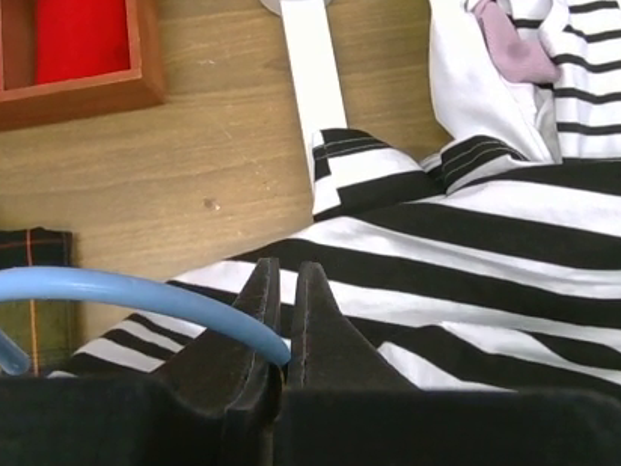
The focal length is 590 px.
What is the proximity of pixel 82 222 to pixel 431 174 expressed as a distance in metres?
0.236

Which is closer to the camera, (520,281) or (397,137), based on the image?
(520,281)

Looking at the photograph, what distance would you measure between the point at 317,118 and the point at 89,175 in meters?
0.163

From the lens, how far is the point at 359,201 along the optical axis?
35.3 cm

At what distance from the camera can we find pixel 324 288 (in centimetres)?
12.5

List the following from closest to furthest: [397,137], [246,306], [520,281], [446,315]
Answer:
[246,306] < [520,281] < [446,315] < [397,137]

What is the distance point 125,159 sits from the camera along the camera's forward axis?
406mm

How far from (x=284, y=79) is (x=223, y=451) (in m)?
0.378

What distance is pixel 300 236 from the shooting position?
34.6cm

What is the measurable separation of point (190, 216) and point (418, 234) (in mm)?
163

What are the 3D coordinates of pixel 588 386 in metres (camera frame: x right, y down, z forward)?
(0.144, 0.079, 0.306)

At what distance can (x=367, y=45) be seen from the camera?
405mm

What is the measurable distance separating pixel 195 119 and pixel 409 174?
154mm

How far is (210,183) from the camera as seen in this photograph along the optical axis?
0.400 metres

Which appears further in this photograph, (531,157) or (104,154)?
(104,154)

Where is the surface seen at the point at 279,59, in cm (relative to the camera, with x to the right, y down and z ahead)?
(-2.2, -12.1, 40.8)

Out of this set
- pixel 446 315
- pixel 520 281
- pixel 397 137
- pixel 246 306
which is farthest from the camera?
pixel 397 137

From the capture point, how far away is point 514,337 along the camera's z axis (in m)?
0.315

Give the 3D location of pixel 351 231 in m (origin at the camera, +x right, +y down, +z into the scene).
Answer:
(0.023, -0.001, 0.331)

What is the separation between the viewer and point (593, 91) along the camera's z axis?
0.322 metres

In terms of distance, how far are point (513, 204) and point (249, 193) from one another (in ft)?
0.584

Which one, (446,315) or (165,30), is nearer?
(446,315)

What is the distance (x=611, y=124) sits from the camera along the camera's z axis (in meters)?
0.323
